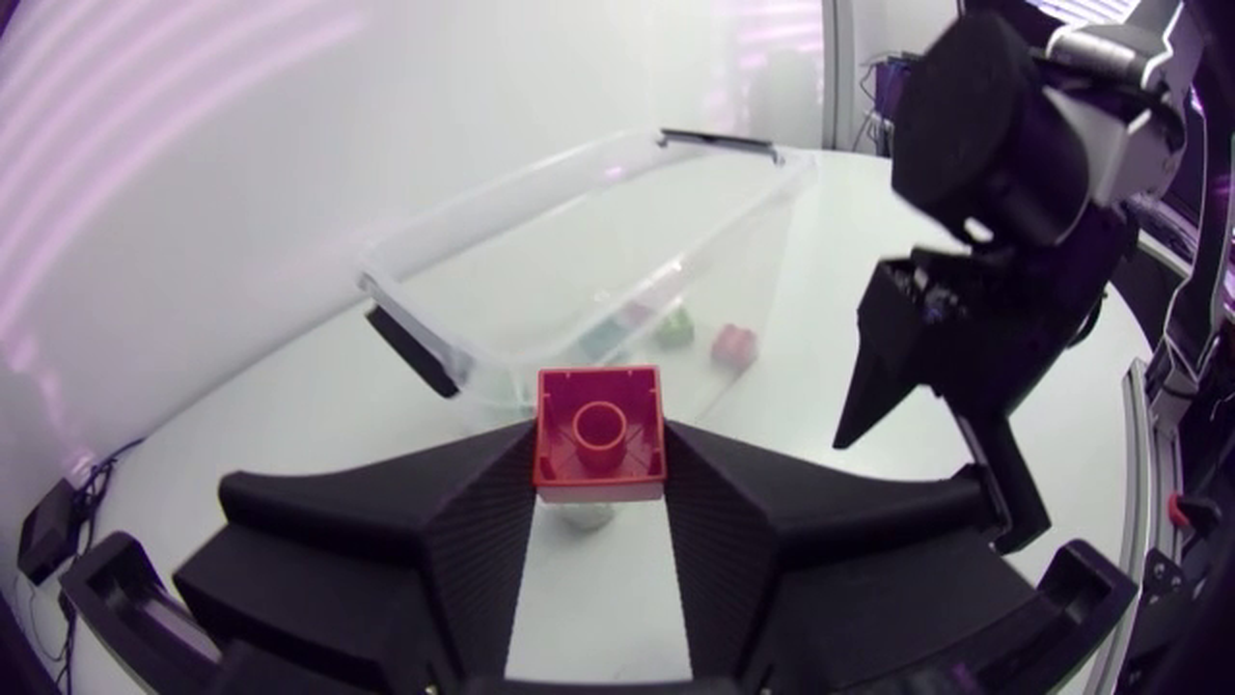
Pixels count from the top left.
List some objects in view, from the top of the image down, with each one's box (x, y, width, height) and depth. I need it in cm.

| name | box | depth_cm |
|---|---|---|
| clear plastic container | [361, 131, 449, 298] | 40.9 |
| green block | [654, 307, 41, 42] | 22.0 |

